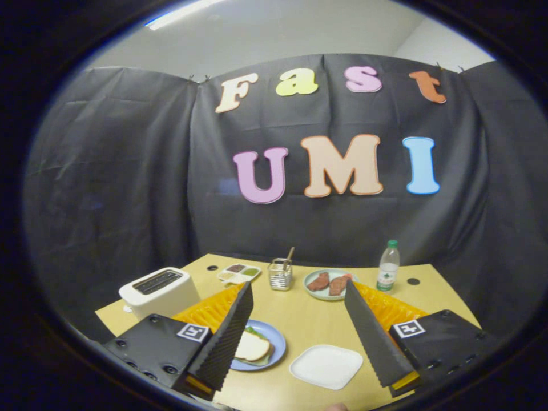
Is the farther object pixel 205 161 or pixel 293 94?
pixel 205 161

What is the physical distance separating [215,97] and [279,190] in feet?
2.716

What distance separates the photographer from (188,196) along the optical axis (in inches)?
43.88

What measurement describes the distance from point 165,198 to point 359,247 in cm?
108.5

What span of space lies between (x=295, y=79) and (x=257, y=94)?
0.232m

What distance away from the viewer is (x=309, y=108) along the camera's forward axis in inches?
30.42

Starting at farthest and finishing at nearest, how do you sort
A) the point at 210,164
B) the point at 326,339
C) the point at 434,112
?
the point at 210,164
the point at 434,112
the point at 326,339

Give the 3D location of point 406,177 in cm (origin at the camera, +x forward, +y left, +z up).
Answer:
(65.6, -56.7, 14.7)

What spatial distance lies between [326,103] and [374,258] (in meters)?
0.888

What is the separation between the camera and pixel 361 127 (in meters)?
0.700

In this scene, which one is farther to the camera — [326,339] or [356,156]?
[356,156]

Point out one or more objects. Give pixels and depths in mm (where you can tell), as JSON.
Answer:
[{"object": "blue plate", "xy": [277, 345], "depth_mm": 329}, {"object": "toaster", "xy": [160, 291], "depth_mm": 346}, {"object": "tan table", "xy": [302, 319], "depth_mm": 440}, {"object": "small divided tray", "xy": [238, 274], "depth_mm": 724}, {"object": "bottle", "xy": [387, 266], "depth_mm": 451}, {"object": "mesh cup", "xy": [281, 275]}]

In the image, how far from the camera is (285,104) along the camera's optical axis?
2.676 feet

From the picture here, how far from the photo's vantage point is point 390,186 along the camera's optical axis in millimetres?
694

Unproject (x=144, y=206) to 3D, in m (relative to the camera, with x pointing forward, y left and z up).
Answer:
(0.838, 0.705, 0.000)

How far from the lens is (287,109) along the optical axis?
2.677 ft

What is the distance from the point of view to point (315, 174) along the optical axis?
0.816 meters

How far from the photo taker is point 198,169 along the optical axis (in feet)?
3.529
